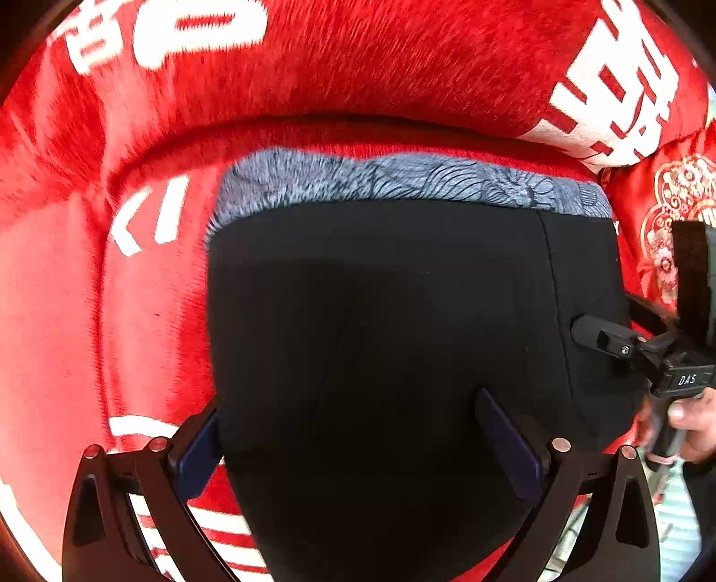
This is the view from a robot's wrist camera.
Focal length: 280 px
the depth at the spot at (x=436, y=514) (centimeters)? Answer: 10.0 cm
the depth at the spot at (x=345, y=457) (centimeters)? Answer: 10.4 cm
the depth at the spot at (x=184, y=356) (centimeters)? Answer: 13.8 cm
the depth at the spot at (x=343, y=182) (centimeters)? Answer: 12.5 cm
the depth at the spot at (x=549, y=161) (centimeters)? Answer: 22.9 cm
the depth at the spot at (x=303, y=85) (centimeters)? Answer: 10.7 cm
